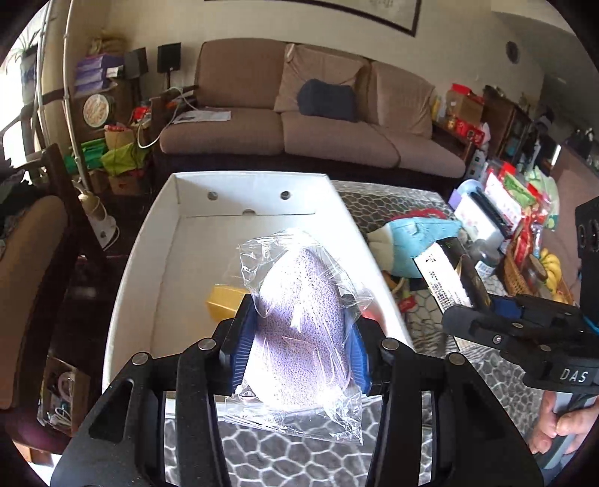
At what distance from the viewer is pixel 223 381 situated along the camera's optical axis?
0.067 metres

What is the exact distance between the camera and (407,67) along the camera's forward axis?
1.402 meters

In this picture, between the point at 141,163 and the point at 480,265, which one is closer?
the point at 480,265

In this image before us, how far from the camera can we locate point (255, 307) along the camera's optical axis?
11.2 centimetres

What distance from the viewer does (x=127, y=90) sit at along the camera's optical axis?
1030 millimetres

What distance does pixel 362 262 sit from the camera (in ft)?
1.041

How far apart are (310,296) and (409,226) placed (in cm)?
37.5

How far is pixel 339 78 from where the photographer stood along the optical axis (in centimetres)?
124.0

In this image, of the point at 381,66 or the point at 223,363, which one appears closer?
the point at 223,363

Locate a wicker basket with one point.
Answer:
[517,277]

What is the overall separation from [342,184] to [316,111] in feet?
2.693

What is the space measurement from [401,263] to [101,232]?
123.7cm

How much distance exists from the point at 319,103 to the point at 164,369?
145.3 cm

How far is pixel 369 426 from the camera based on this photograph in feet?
0.726

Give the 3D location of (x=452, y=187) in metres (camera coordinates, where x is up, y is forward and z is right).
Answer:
(0.378, 1.335, 1.086)

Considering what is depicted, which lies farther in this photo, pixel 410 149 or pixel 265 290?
pixel 410 149

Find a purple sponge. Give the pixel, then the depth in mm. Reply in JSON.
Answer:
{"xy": [299, 300], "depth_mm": 111}

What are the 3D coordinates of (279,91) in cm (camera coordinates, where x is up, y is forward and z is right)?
(96.7, 126.0, -11.8)

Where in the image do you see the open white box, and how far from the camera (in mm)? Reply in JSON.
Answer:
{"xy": [169, 262], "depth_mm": 360}

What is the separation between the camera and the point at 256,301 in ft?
0.370

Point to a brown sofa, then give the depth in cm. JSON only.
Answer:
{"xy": [337, 139], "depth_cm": 107.2}
